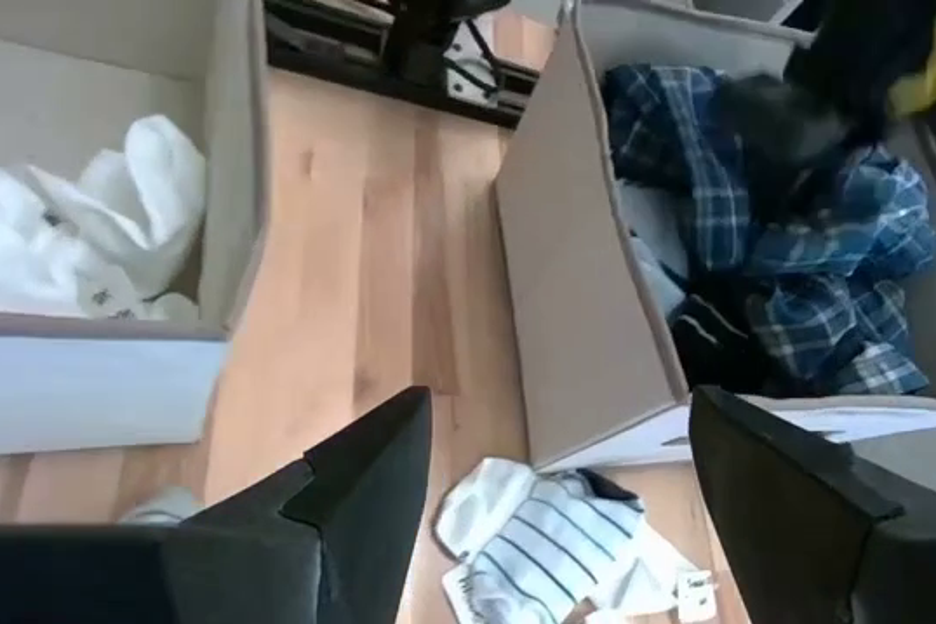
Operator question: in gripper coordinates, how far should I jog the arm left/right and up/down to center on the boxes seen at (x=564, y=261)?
right: 3.1 centimetres, down: 4.5 centimetres
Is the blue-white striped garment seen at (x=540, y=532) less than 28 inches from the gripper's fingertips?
yes
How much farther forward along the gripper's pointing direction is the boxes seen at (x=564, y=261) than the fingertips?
27.3 centimetres
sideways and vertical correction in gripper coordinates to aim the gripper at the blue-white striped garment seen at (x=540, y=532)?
right: 1.6 centimetres, down: 22.9 centimetres
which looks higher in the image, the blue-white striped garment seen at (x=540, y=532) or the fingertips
the fingertips
